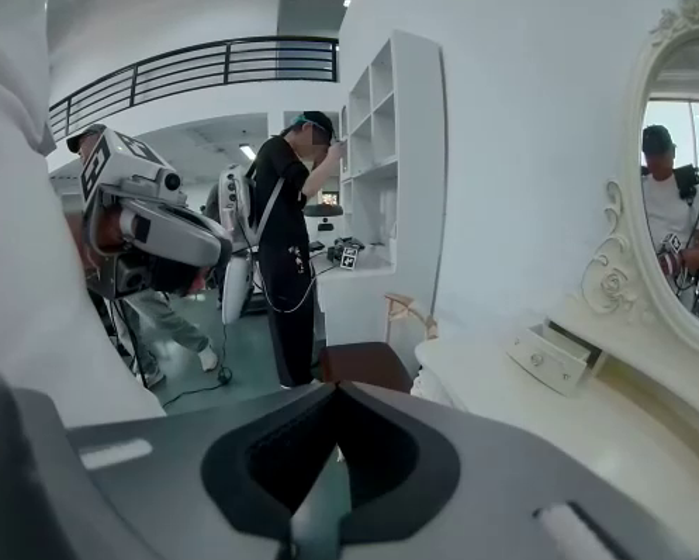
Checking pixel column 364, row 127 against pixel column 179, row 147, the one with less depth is pixel column 364, row 127.
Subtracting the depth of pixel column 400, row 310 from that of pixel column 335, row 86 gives 5.3 ft.
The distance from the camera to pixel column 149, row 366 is 4.5 ft.
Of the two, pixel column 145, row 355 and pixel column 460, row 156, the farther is pixel column 145, row 355.
